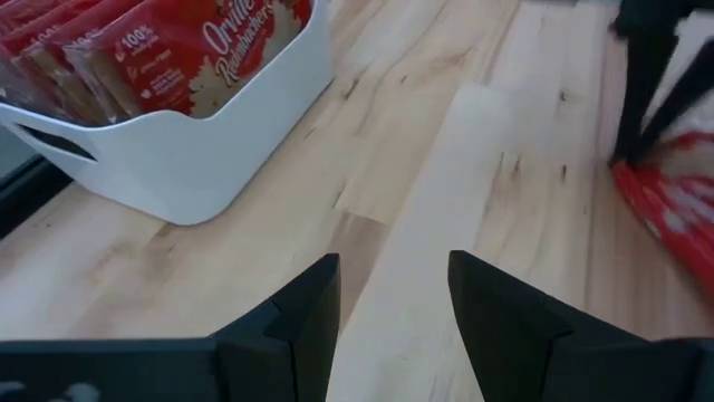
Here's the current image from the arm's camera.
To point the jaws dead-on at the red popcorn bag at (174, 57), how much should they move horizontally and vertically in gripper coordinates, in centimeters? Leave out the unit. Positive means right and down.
[-10.0, -6.3]
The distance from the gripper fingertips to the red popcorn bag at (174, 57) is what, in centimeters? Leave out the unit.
14.9
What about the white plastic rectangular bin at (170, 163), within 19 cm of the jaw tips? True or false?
true
